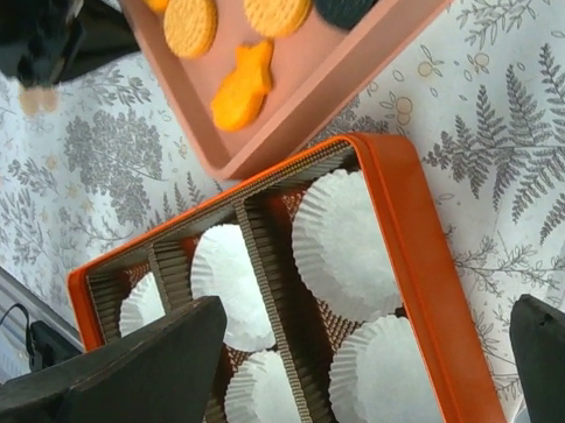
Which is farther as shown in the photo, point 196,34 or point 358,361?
point 196,34

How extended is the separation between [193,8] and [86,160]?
22.1cm

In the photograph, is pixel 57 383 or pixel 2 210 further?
pixel 2 210

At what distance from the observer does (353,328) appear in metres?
0.323

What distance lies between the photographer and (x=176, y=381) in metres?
0.117

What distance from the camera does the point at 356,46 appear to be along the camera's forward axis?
0.278m

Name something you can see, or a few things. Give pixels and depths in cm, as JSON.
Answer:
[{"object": "orange compartment box", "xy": [440, 293], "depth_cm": 26.4}]

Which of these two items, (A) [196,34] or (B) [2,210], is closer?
(A) [196,34]

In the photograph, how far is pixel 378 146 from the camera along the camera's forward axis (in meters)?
0.267

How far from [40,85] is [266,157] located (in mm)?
160

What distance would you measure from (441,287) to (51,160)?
455mm

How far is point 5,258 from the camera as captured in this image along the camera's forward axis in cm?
67.7

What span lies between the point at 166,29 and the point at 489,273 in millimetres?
286

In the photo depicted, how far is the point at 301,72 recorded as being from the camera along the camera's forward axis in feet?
1.071

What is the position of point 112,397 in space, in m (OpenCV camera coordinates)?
(-0.029, 0.032, 0.090)

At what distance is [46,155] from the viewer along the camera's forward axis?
58.1 cm

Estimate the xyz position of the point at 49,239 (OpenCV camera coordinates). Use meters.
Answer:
(-0.250, 0.032, 0.598)

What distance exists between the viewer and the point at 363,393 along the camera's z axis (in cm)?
31.2
